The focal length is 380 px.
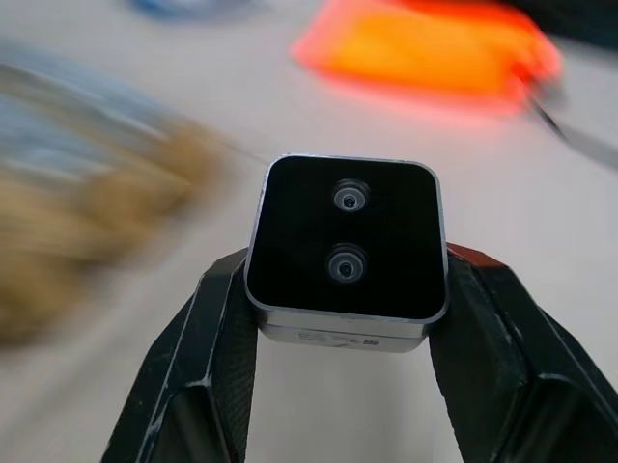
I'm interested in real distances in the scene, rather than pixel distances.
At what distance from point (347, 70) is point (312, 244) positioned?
0.291 meters

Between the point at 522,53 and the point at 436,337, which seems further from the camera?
the point at 522,53

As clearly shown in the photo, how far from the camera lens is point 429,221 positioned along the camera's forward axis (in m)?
0.085

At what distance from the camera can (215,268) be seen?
0.082 m

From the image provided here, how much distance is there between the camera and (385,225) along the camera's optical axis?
0.279ft

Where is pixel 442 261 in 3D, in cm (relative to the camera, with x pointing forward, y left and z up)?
(7.9, -2.9, -0.7)

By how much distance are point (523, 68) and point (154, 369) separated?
1.204 feet

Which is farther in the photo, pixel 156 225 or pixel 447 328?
pixel 156 225

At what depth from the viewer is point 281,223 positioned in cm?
8.6

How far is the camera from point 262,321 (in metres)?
0.082

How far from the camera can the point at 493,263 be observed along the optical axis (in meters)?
0.077

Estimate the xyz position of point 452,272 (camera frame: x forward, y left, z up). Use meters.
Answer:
(0.077, -0.030, -0.009)

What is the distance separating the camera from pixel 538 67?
0.316 m

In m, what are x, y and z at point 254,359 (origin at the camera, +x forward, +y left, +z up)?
(0.083, 0.011, -0.028)

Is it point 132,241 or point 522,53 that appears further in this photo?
point 522,53

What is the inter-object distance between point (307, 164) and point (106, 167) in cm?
13.5

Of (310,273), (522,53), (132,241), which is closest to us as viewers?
(310,273)

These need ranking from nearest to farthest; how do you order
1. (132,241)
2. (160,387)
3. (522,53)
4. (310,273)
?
(160,387), (310,273), (132,241), (522,53)

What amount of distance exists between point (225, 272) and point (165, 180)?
127 mm

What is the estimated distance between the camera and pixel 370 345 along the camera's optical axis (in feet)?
0.289

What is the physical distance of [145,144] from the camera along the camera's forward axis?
0.201m
